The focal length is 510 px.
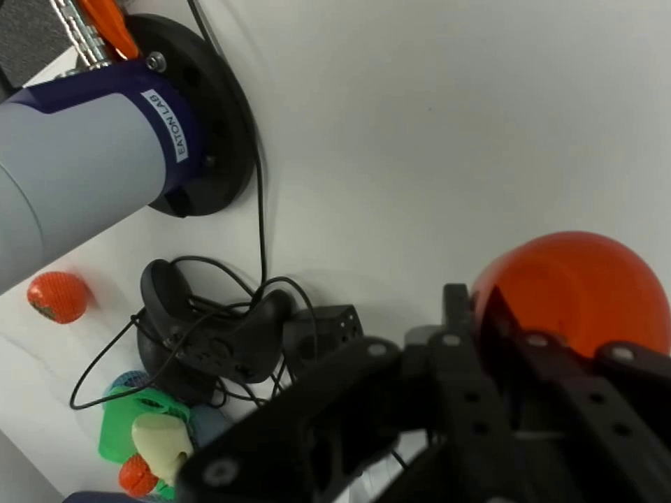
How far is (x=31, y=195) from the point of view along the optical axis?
0.289 metres

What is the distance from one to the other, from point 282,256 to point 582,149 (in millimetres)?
250

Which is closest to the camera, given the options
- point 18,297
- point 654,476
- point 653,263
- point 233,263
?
point 654,476

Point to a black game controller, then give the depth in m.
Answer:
(215, 335), 0.460 m

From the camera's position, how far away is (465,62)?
300 millimetres

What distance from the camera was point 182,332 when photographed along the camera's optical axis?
477 millimetres

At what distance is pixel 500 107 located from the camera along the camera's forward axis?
30.5 centimetres

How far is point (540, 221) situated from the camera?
1.089ft

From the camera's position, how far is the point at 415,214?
368 mm

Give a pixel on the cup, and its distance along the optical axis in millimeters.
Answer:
(586, 293), 170 millimeters

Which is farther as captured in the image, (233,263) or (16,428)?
(16,428)

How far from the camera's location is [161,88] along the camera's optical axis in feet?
1.214

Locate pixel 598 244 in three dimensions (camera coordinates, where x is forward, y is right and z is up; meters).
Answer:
(0.162, 0.086, 0.002)

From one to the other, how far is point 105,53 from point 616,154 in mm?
344

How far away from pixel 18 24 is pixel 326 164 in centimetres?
116.3

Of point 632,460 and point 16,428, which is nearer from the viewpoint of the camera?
point 632,460

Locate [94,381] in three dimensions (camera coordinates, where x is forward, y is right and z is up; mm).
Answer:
(686, -311, -169)

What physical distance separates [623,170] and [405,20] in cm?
15.8

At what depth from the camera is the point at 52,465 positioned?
0.920 metres
